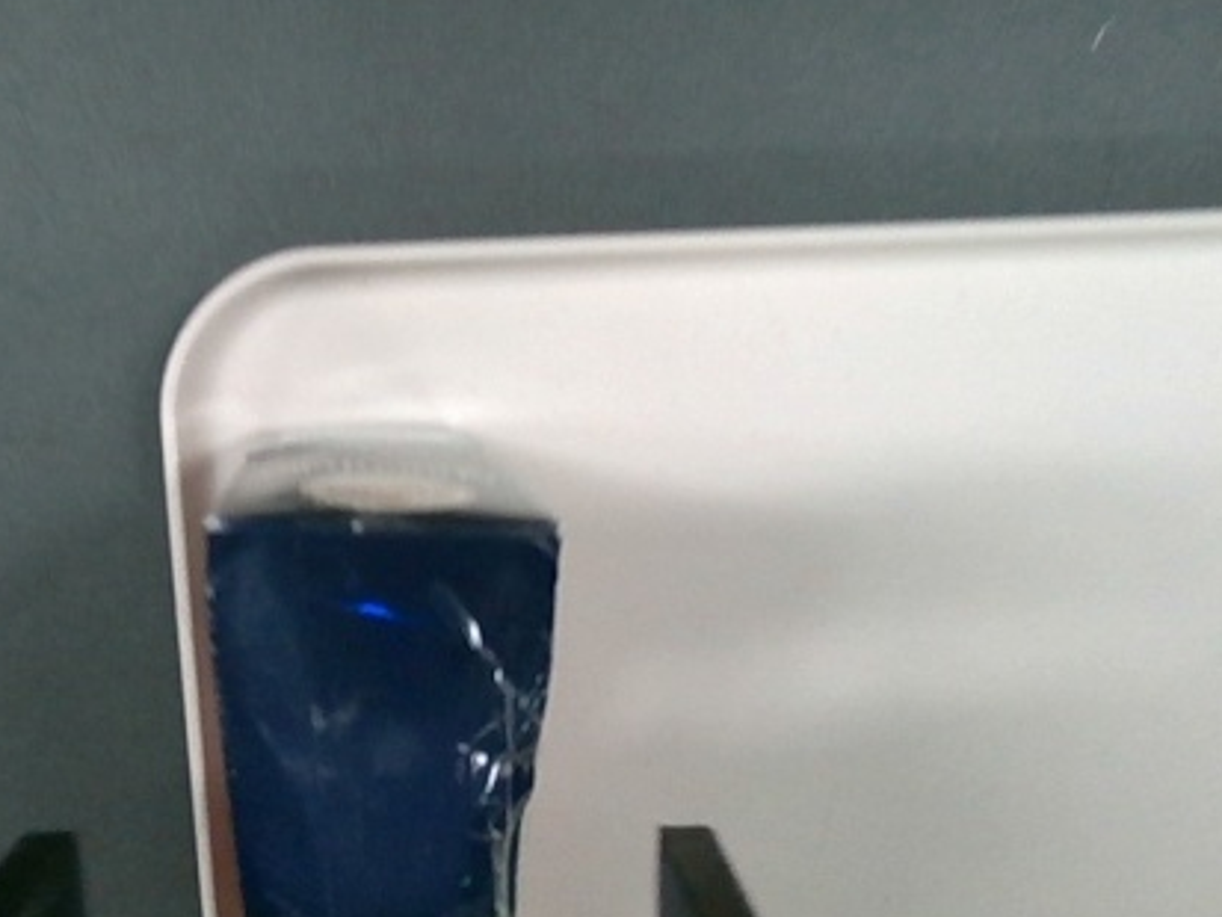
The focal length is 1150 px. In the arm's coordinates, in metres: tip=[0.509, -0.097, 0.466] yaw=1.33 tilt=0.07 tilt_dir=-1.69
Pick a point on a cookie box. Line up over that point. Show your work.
Cookie box: at (377, 699)
Spot straight below the gripper: (358, 844)
Error right in the image ~ 0.003 m
Error up in the image ~ 0.024 m
Image right, in the arm's axes = (cos(yaw), sin(yaw)) = (cos(1.33), sin(1.33)) = (0.238, 0.971)
Image up, in the arm's axes = (-sin(yaw), cos(yaw)) = (-0.971, 0.238)
Move = error right * image right + error up * image up = 0.003 * (0.238, 0.971) + 0.024 * (-0.971, 0.238) = (-0.023, 0.009) m
New position = tip + move = (0.509, -0.097) + (-0.023, 0.009) = (0.486, -0.088) m
Length of the move = sqrt((-0.023)**2 + 0.009**2) = 0.025 m
Lined up already (within 0.02 m)? 0.025 >= 0.02, so no
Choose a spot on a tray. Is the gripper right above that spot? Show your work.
Tray: at (909, 522)
Spot straight below the gripper: (358, 844)
Error right in the image ~ 0.087 m
Error up in the image ~ 0.039 m
Image right, in the arm's axes = (cos(yaw), sin(yaw)) = (cos(1.33), sin(1.33)) = (0.238, 0.971)
Image up, in the arm's axes = (-sin(yaw), cos(yaw)) = (-0.971, 0.238)
Move = error right * image right + error up * image up = 0.087 * (0.238, 0.971) + 0.039 * (-0.971, 0.238) = (-0.017, 0.094) m
New position = tip + move = (0.509, -0.097) + (-0.017, 0.094) = (0.492, -0.003) m
Length of the move = sqrt((-0.017)**2 + 0.094**2) = 0.096 m
Lined up (within 0.02 m)? 0.096 >= 0.02, so no
